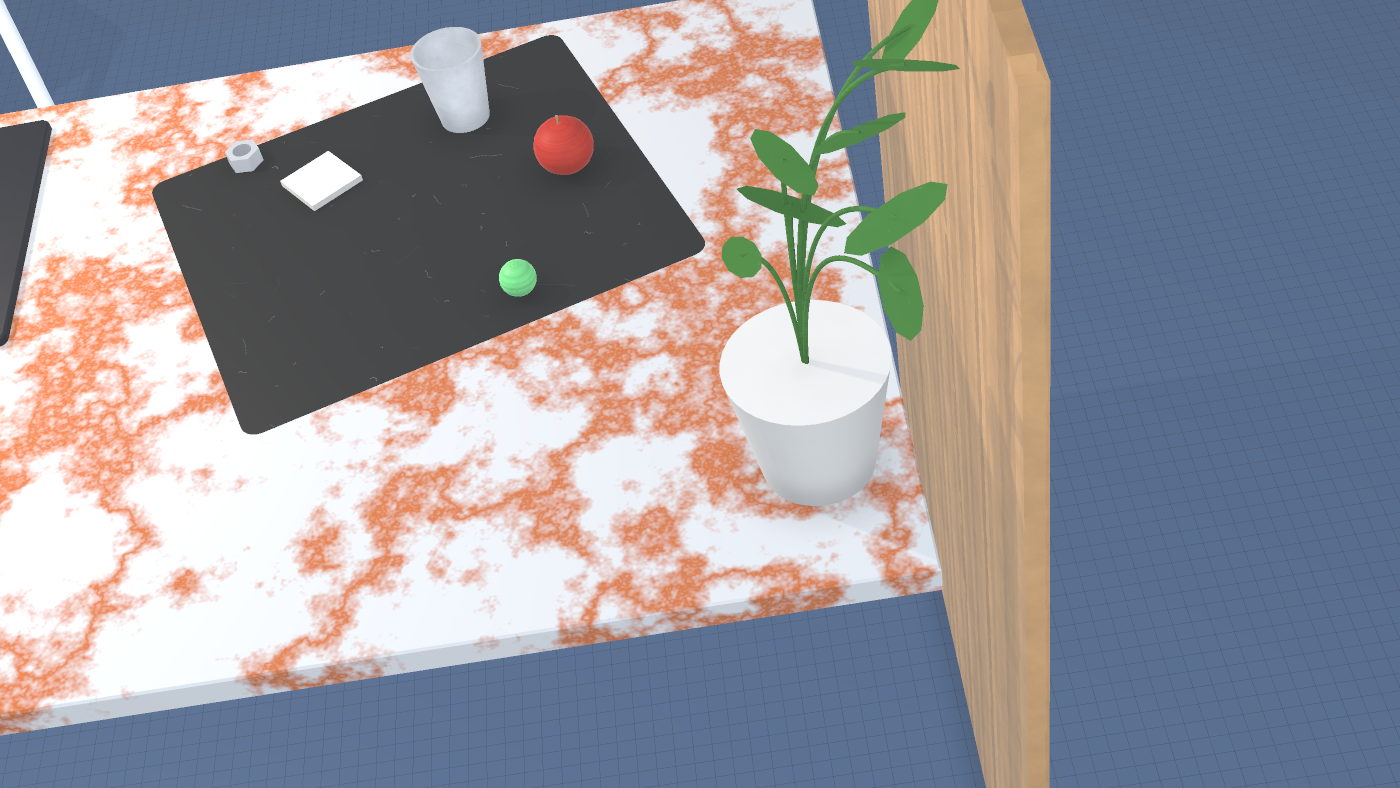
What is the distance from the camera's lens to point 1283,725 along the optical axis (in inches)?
86.65

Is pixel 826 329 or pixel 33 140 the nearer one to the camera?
pixel 826 329

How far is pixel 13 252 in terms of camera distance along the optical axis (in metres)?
1.899

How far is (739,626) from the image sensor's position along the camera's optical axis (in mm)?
2406

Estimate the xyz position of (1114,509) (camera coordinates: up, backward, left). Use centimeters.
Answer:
(-15.3, -245.2, -54.8)

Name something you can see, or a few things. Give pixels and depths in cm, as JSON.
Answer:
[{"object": "nut", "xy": [244, 156], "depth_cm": 194.6}, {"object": "cup", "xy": [453, 77], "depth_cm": 188.7}]

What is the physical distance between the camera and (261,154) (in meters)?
1.973

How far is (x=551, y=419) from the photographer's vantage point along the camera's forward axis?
65.09 inches

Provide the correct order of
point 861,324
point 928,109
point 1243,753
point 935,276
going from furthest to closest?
1. point 1243,753
2. point 935,276
3. point 928,109
4. point 861,324

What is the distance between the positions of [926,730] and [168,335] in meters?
1.030

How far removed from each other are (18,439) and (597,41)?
73.9 cm

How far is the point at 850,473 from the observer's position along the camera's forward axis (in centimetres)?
151.6

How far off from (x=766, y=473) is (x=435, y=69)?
61.4 cm

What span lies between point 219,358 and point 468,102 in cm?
37.8

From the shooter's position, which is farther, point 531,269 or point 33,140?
point 33,140

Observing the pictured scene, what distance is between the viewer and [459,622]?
1513mm

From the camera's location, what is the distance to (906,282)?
1264 mm

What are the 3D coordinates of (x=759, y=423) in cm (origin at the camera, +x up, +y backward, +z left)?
(-2.3, -145.8, -4.7)
